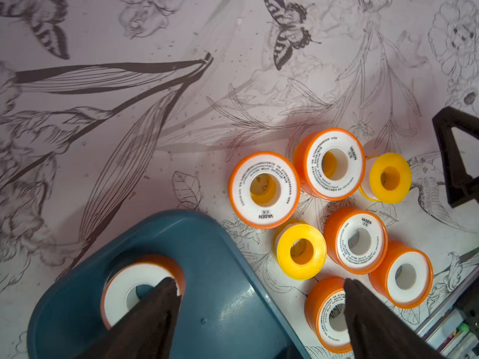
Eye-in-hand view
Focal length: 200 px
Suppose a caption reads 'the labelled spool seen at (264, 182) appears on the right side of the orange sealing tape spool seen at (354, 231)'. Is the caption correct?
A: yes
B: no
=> B: no
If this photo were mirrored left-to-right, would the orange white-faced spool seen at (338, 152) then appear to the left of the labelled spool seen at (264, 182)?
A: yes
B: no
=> A: yes
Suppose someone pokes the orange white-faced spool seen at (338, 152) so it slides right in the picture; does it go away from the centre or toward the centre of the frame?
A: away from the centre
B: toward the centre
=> A: away from the centre
